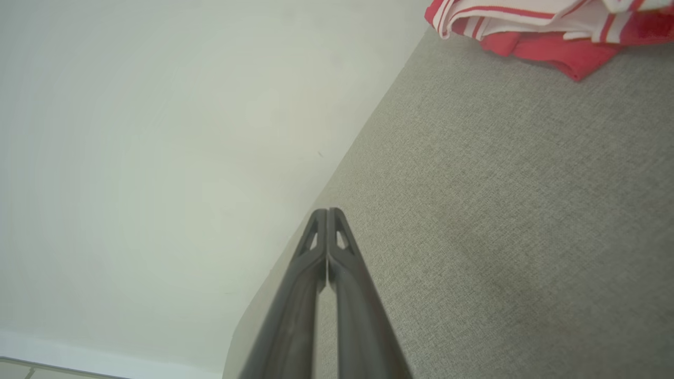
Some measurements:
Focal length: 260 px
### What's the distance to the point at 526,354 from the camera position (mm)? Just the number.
132

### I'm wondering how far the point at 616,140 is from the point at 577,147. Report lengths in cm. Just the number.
1.8

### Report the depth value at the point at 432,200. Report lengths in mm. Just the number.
234

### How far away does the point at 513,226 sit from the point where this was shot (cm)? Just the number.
16.3

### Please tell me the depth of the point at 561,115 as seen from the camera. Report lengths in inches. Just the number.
6.4

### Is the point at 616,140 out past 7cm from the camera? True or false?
true

